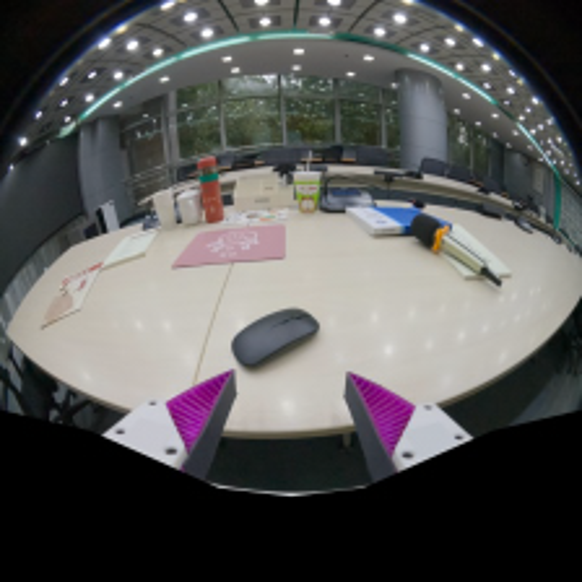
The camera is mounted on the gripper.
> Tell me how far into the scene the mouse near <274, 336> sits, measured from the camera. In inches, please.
It's 10.2 inches away.
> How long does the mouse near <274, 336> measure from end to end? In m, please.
I make the mouse near <274, 336> about 0.106 metres.
